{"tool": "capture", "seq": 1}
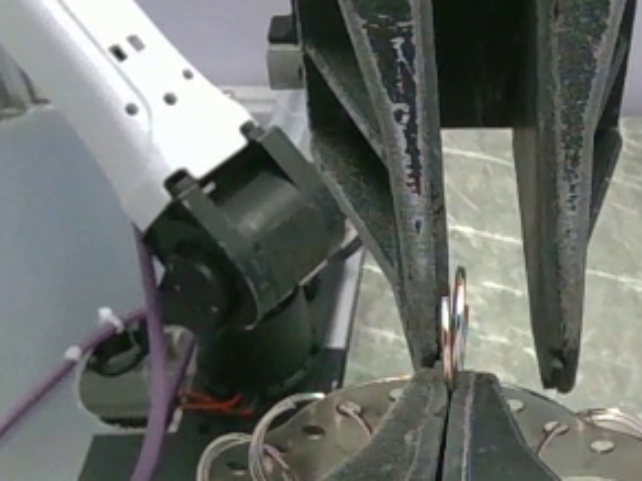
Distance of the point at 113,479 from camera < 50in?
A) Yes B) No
A
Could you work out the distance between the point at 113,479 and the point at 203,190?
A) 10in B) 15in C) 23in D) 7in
D
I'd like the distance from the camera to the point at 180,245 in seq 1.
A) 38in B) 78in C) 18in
C
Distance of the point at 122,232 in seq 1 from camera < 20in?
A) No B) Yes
A
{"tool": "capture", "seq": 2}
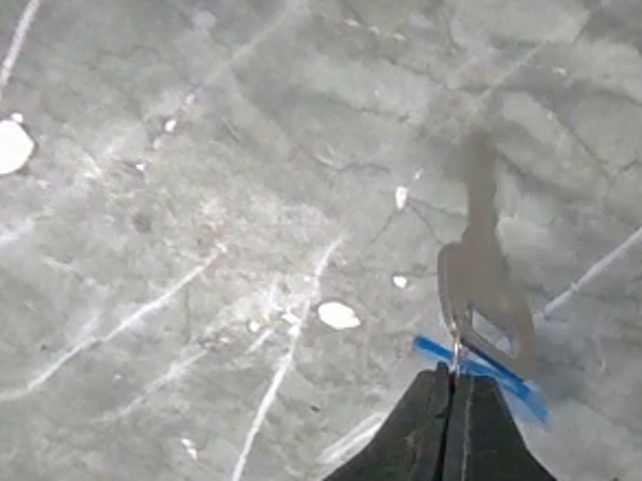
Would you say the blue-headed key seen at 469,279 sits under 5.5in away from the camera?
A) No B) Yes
A
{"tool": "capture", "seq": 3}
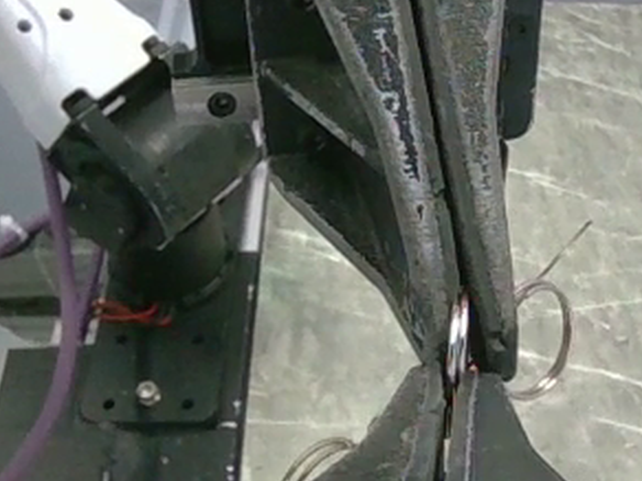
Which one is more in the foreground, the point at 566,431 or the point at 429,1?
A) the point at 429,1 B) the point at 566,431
A
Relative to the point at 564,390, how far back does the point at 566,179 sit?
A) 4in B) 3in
A
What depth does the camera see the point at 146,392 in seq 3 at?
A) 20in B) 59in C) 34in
A
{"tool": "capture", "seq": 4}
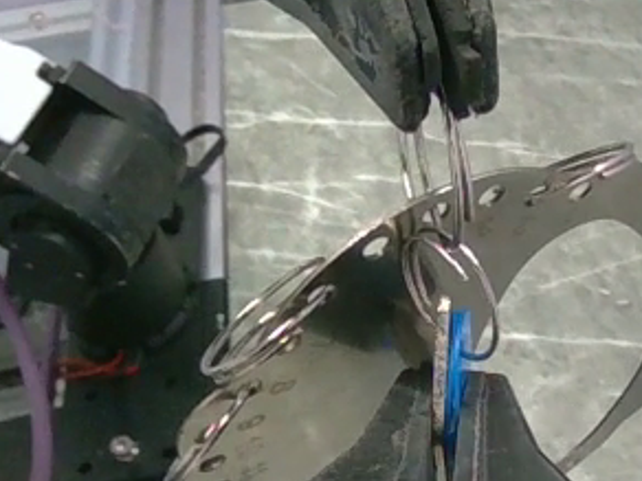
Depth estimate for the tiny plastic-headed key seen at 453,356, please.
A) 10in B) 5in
B
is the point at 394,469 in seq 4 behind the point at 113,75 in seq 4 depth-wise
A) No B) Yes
A
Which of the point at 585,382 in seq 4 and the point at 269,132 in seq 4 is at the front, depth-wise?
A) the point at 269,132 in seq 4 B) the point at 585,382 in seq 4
B
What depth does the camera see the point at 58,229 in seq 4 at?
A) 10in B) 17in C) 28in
B
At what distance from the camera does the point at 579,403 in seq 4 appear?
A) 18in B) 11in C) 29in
A
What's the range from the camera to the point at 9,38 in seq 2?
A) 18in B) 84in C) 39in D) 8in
D
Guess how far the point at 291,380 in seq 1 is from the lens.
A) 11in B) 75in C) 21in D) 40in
C
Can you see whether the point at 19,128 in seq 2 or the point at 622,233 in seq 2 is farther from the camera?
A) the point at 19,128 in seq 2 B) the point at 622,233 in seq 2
A
